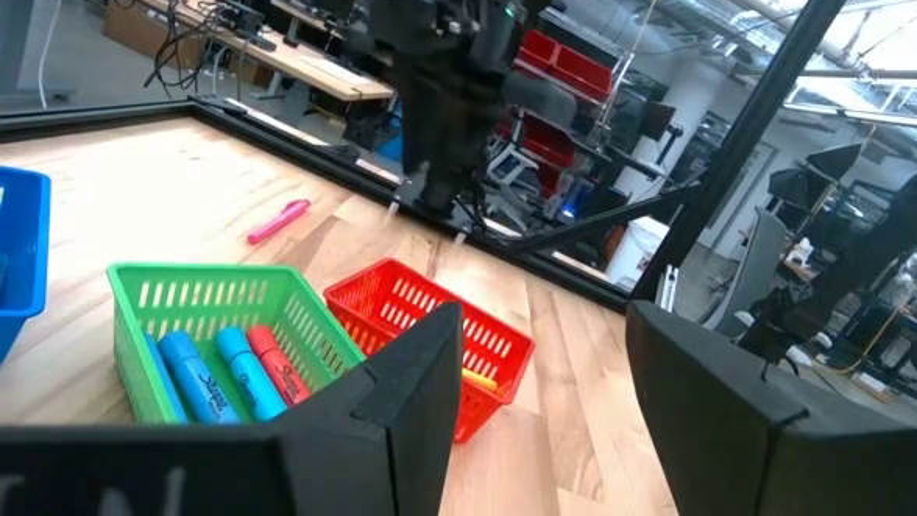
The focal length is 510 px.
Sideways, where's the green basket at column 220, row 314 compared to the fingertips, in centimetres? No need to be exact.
20 cm left, more or less.

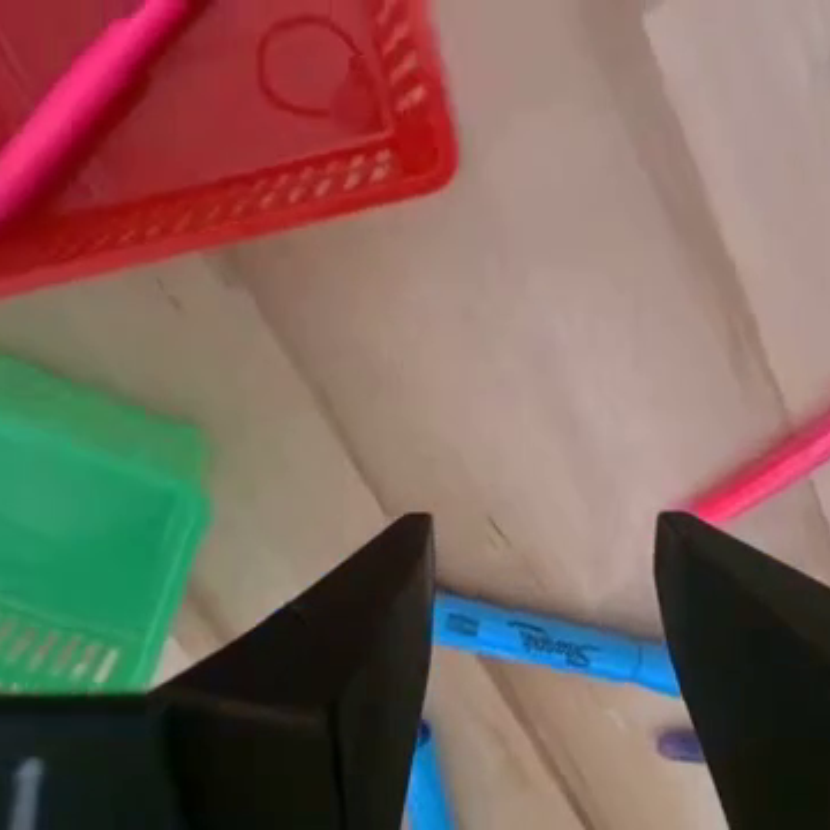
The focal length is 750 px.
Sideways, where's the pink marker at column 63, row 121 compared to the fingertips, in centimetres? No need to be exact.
12 cm left, more or less.

